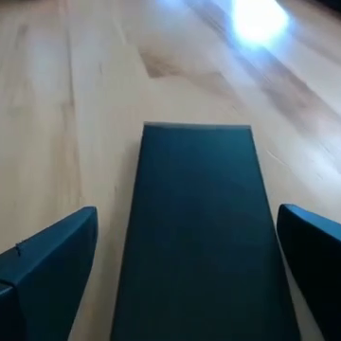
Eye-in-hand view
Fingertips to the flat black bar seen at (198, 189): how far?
Roughly 1.2 centimeters.

